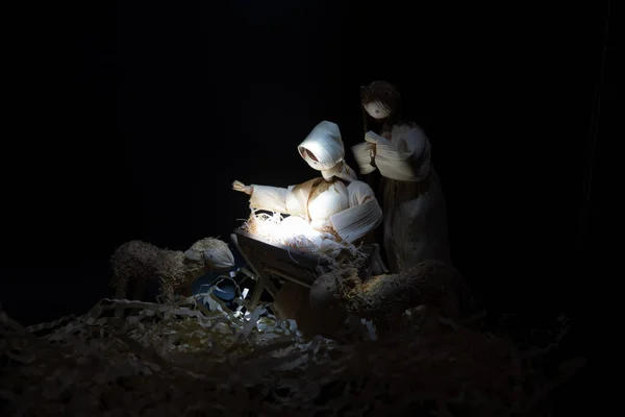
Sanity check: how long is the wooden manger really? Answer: 0.114 m
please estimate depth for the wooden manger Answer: 0.703 m
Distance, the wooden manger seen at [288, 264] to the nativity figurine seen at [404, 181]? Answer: 0.117 m
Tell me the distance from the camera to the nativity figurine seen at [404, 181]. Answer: 0.715 m
